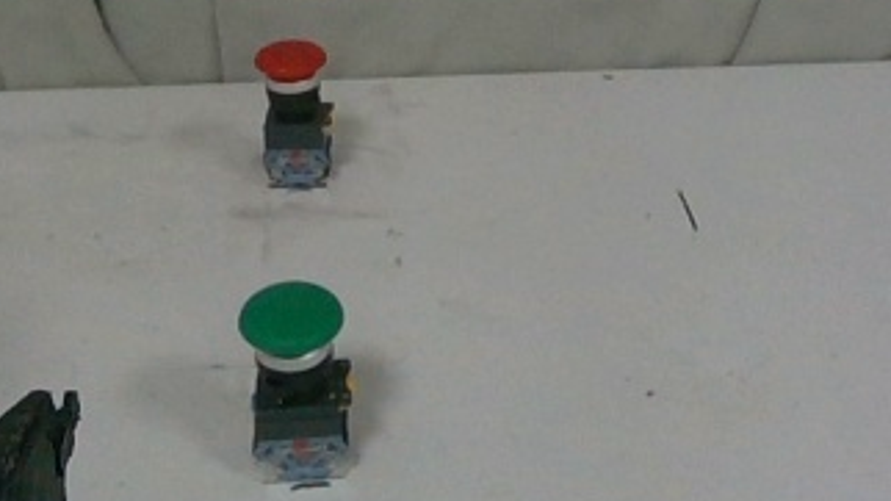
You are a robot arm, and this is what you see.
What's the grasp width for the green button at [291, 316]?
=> 3.7 cm
